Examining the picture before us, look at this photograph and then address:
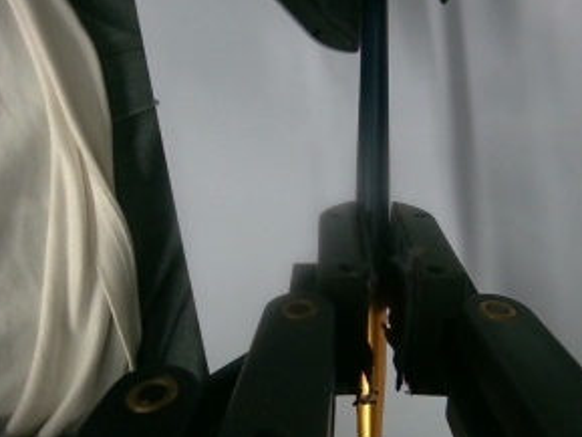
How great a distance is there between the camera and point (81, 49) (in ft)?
0.805

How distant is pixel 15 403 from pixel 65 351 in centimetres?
4.5

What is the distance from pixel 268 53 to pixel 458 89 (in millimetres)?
85

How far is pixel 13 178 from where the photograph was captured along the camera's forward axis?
0.750ft

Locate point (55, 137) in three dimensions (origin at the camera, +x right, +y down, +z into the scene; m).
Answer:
(-0.117, -0.040, 0.230)

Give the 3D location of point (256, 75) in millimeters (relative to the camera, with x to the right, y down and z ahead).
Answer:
(-15, -65, 201)

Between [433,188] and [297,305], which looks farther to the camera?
[433,188]

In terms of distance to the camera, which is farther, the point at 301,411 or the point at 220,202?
the point at 220,202

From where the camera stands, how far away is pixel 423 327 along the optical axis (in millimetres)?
73

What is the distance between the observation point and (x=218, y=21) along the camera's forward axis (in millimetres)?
204

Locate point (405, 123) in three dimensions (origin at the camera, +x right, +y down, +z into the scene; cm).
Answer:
(4.9, -4.0, 18.4)

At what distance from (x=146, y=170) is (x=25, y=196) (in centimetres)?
5.9

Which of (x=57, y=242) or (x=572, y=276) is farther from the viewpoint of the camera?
(x=57, y=242)

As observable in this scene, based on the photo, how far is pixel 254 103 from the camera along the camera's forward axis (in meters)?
0.203

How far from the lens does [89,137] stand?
0.778 feet

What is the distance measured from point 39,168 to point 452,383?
0.751 ft

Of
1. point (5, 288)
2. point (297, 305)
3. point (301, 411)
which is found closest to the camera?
point (301, 411)

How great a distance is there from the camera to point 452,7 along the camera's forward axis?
174 mm

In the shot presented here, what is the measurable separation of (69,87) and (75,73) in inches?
0.41

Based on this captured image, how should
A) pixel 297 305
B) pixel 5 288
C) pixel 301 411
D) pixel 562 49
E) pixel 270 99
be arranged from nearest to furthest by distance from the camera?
pixel 301 411
pixel 297 305
pixel 562 49
pixel 270 99
pixel 5 288

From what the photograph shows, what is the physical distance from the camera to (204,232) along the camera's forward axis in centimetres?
21.6

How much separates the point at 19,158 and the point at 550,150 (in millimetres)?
247

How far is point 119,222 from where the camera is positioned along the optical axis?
0.239 m
